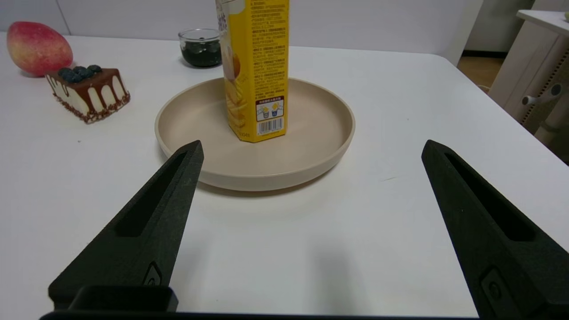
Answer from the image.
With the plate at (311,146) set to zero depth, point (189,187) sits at -21.6 cm.
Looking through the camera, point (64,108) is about 38.2 cm away.
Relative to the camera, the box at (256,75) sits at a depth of 27.9 cm.
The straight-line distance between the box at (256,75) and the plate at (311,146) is 9.9 cm.
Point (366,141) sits 35.5 cm from the camera.
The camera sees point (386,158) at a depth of 32.9 cm.
